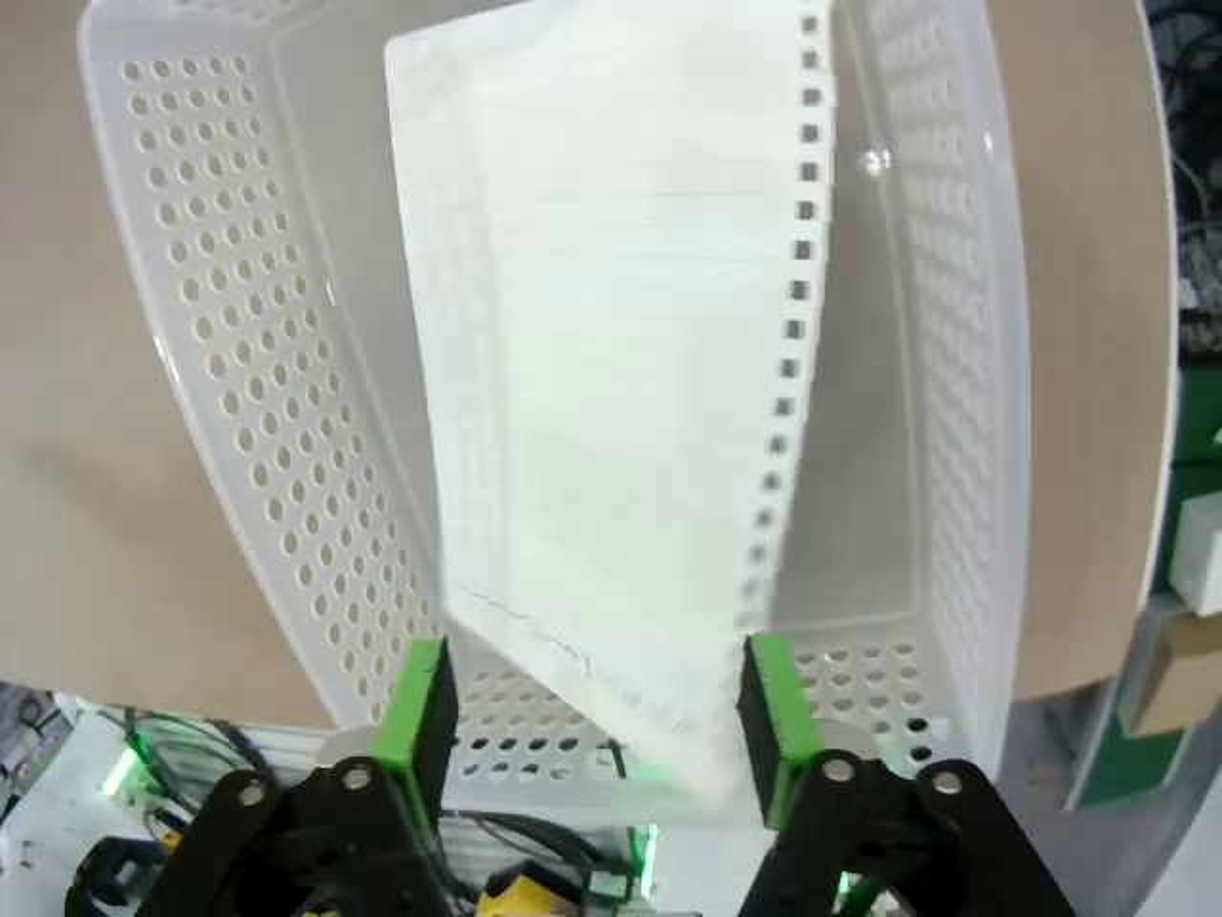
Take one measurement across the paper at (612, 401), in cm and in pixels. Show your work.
Physical span ≈ 12.7 cm
Endpoints: (428, 401), (804, 401)
Span in pixels = 804 − 428 = 376 px
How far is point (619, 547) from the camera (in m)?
0.246
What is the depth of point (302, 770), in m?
0.634
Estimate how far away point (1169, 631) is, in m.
0.894
